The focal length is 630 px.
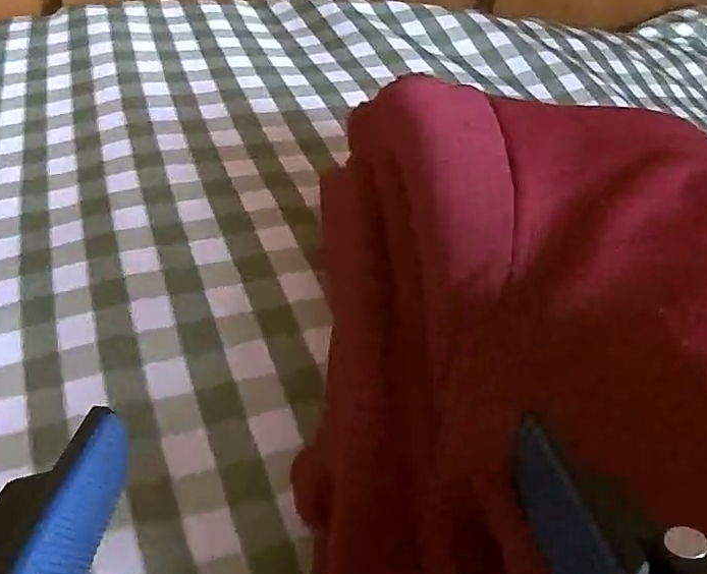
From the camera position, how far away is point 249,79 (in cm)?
36.1

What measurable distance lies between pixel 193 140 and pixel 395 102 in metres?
0.14

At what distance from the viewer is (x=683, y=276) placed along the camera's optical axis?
17.8 centimetres

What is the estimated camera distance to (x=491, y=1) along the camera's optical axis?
0.56m

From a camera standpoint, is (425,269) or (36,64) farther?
(36,64)

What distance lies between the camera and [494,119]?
22.0 centimetres

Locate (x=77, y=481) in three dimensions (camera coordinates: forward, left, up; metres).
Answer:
(0.090, 0.044, -0.032)

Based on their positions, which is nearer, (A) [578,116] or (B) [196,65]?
(A) [578,116]

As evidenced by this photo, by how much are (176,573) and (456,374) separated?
0.10m

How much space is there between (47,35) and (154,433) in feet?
1.06

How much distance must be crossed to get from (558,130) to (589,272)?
8.1 cm

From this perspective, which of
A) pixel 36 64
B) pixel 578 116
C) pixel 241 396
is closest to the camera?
pixel 241 396

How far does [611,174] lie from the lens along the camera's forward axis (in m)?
0.22

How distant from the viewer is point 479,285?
0.17m

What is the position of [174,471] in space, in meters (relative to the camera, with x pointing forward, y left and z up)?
(0.185, 0.056, -0.059)

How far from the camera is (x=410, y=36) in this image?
43.7 centimetres

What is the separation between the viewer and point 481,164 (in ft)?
0.66

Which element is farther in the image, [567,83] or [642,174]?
[567,83]

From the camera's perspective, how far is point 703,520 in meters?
0.12

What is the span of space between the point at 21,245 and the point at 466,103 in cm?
19.4

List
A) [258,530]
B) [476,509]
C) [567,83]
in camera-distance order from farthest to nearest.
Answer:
1. [567,83]
2. [258,530]
3. [476,509]

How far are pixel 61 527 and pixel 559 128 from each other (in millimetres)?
220

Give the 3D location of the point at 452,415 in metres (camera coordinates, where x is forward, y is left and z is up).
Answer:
(0.147, -0.024, -0.031)
